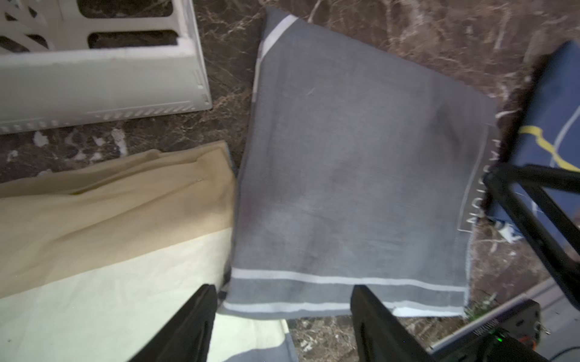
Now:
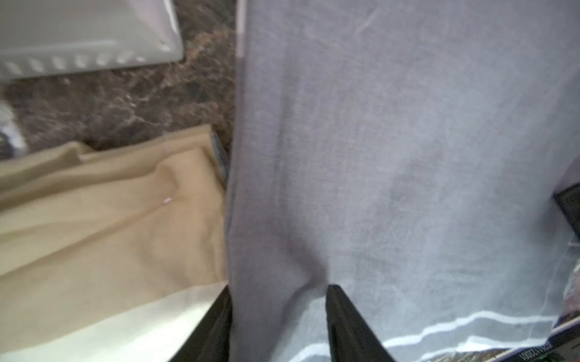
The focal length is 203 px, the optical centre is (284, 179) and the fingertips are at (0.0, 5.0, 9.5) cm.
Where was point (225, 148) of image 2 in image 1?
[232, 153]
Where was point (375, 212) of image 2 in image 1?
[324, 189]
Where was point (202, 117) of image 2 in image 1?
[219, 137]
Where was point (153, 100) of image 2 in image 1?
[195, 128]
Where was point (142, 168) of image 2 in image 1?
[188, 161]
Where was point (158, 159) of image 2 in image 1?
[198, 156]
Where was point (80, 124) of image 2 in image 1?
[156, 140]
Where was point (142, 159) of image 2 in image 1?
[189, 156]
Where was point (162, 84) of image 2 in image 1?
[200, 120]
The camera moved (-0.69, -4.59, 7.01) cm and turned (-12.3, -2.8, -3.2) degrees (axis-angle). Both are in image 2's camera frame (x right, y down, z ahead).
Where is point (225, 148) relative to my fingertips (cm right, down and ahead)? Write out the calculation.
Same point in image 1: (232, 153)
Lens distortion: small
With the camera's turn undone = (232, 153) rotated by (12.3, 2.8, 3.2) degrees = (243, 105)
Shift in y = 105 - 148 = -43 px
Pixels from centre = 105 - 179 = -74 px
Depth = (focal length * move down - pixels from centre * move ahead) / shift = (203 * (-4.59) - (-74) * 7.01) / (-43) = (-931.77 - (-518.74)) / (-43) = -413.03 / (-43) = 9.6 cm
Right of the camera = (x - centre x) * depth / focal length = (225 - 284) * 9.6 / 203 = -2.8 cm
Down from the camera = (y - centre y) * depth / focal length = (148 - 179) * 9.6 / 203 = -1.5 cm
Offset = (right, down, depth) - fingertips = (-2.8, -1.5, 9.6) - (0.0, 5.0, 9.5) = (-2.8, -6.5, 0.1) cm
Would closing now pinch that exact spot? no
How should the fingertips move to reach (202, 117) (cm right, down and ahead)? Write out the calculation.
Same point in image 1: (219, 137)
Lens distortion: small
With the camera's turn undone = (219, 137) rotated by (12.3, 2.8, 3.2) degrees = (229, 86)
Shift in y = 86 - 117 = -31 px
Pixels from centre = 86 - 179 = -93 px
Depth = (focal length * move down - pixels from centre * move ahead) / shift = (203 * (-4.59) - (-93) * 7.01) / (-31) = (-931.77 - (-651.93)) / (-31) = -279.84 / (-31) = 9.0 cm
Right of the camera: about -3.6 cm
Down from the camera: about -2.6 cm
Offset = (right, down, depth) - fingertips = (-3.6, -2.6, 9.0) - (0.0, 5.0, 9.5) = (-3.6, -7.6, -0.5) cm
Would closing now pinch that exact spot? no
